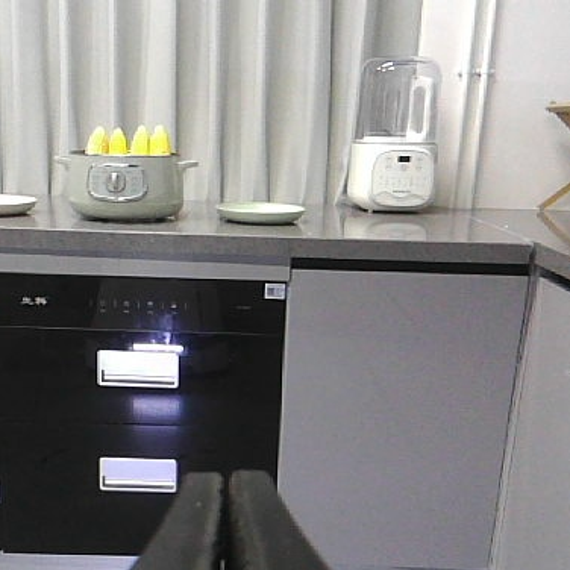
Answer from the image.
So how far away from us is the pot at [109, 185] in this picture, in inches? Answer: Roughly 58.9 in from the viewpoint.
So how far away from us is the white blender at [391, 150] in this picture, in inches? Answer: Roughly 70.8 in from the viewpoint.
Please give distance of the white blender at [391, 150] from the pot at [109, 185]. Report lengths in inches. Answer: I get 27.8 in.
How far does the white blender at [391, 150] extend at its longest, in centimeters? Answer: I make the white blender at [391, 150] about 35.9 cm.
